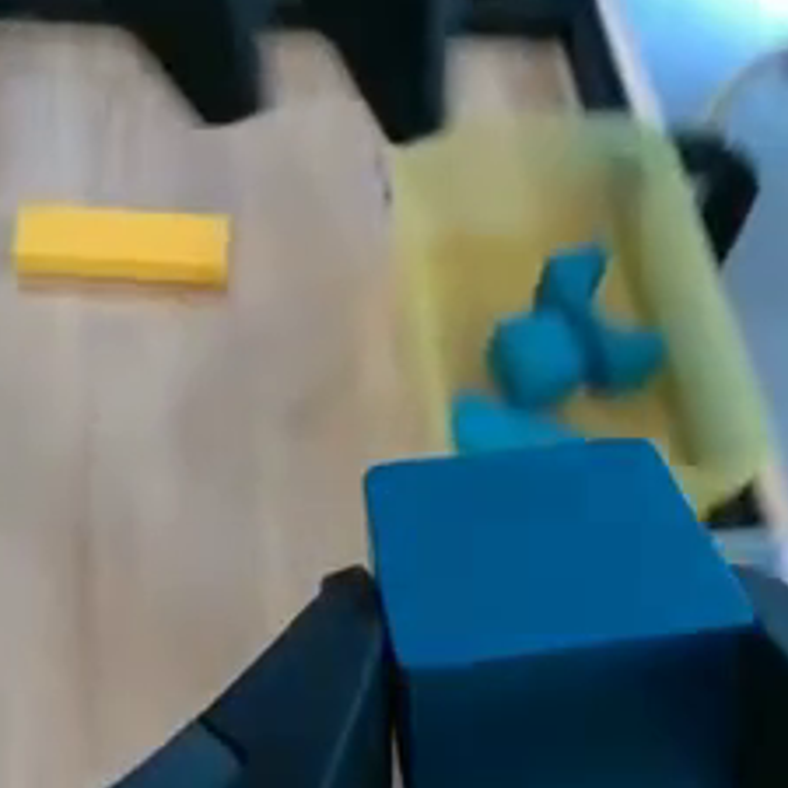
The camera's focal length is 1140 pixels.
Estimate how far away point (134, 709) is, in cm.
40.5
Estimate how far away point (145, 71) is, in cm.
58.1
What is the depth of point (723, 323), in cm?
49.2
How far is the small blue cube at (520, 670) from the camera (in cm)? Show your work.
Physical span: about 2.7 cm
Edge pixels: (402, 685), (736, 645)
Apparent span = sqrt((736 - 402)^2 + (685 - 645)^2) = 336 px
Depth = focal length * physical span / apparent span = 1140 * 2.7 / 336 = 9.2 cm
